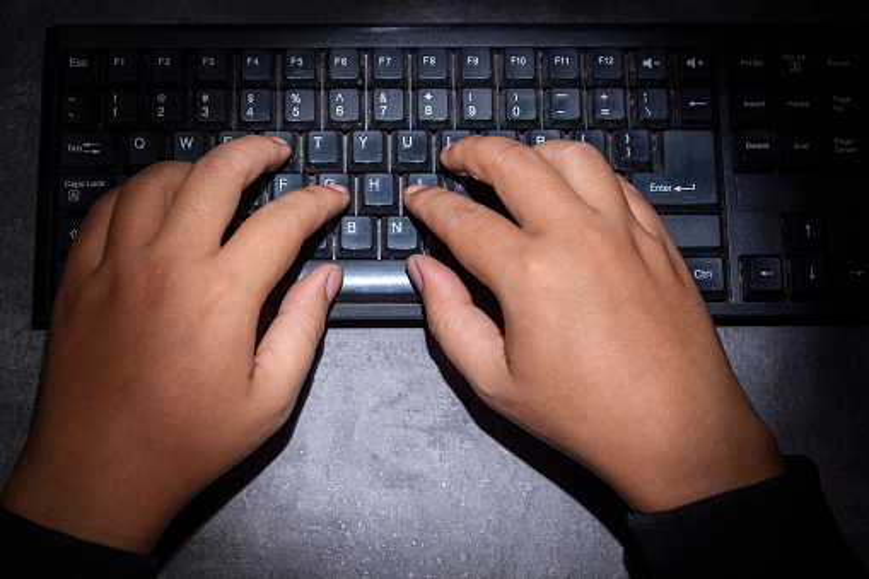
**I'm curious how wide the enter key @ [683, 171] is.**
3.8 cm

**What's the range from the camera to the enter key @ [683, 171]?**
39.5 cm

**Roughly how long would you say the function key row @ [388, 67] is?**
28.1 cm

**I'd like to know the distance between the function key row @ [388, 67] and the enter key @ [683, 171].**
13.5 cm

